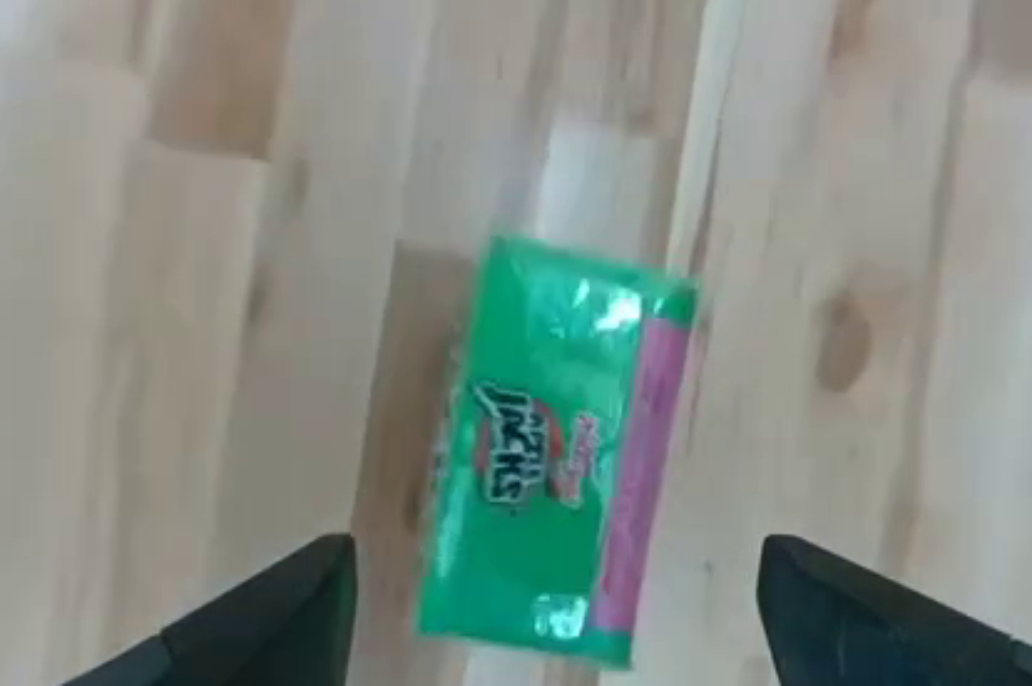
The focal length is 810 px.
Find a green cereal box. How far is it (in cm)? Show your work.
Position in the image: (565, 393)
Endpoints: (519, 645), (591, 256)
Span in pixels = sqrt((591 - 519)^2 + (645 - 256)^2) = 396 px
Actual span ≈ 6.9 cm
Distance = focal length * actual span / span in pixels = 810 * 6.9 / 396 = 14.1 cm
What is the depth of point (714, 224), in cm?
26.7
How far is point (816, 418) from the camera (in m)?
0.271
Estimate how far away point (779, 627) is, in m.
0.101
